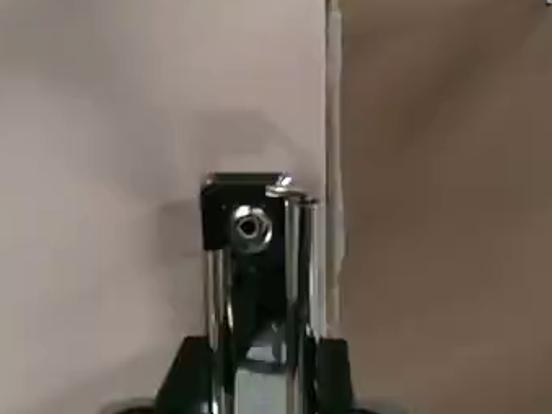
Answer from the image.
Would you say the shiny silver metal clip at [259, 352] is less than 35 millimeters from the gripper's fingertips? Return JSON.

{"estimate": true}

